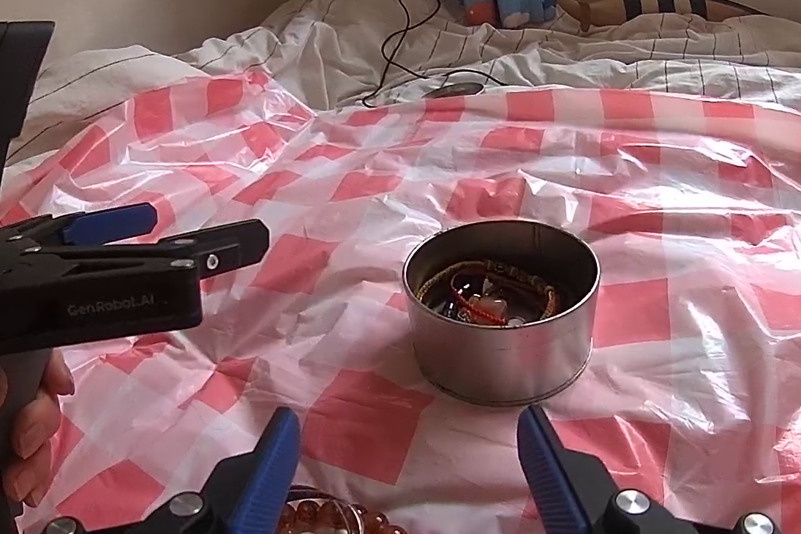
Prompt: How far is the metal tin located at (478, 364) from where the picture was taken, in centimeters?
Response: ~19.8 cm

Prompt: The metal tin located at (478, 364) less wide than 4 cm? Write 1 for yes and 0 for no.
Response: 0

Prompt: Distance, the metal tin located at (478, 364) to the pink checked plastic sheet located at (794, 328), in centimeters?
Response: ~17.1 cm

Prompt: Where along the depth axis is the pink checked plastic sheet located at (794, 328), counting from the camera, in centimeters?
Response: ~16.8 cm

